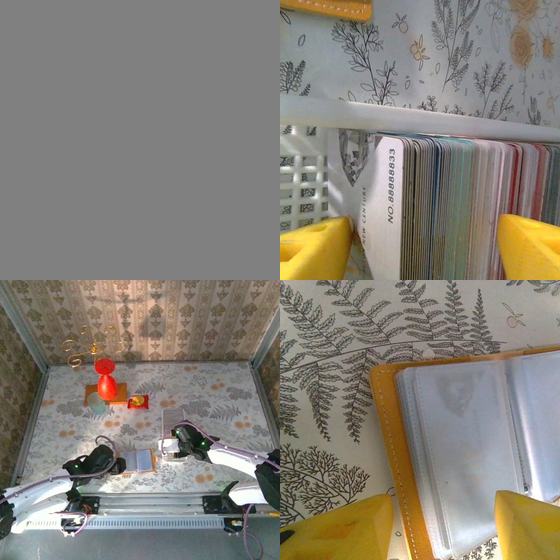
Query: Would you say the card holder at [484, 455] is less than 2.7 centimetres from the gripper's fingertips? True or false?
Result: false
